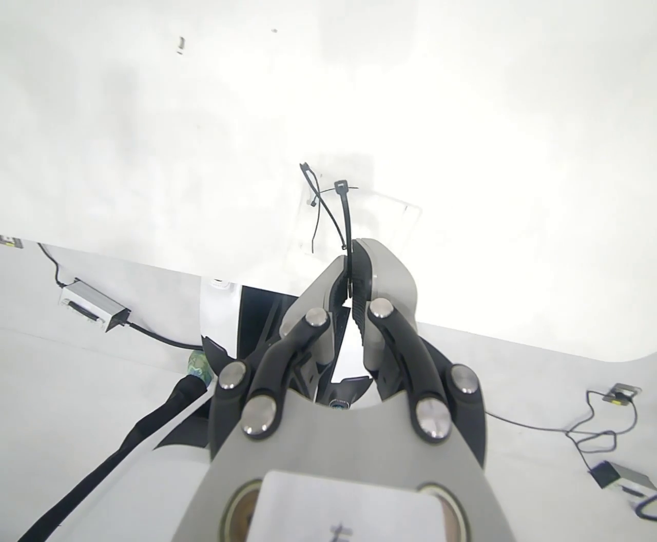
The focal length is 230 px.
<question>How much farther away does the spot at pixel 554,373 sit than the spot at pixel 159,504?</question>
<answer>Roughly 34.2 in.</answer>
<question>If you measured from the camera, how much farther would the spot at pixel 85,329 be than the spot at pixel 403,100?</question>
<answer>Approximately 40.7 in.</answer>
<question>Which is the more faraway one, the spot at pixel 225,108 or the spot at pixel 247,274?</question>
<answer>The spot at pixel 247,274 is deeper.</answer>
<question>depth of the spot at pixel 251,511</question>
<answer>It's roughly 1.8 in from the lens.</answer>
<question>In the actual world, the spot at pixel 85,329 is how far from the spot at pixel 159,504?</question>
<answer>approx 62.1 in</answer>
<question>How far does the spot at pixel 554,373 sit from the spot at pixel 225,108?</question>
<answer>I get 61.9 in.</answer>
